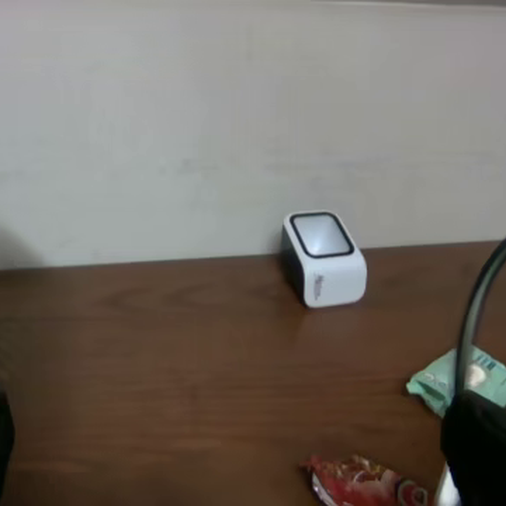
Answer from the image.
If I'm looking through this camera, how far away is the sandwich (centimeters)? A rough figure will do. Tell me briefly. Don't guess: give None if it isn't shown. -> None
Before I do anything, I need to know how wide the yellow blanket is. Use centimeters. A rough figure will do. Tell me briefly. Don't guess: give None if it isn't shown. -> None
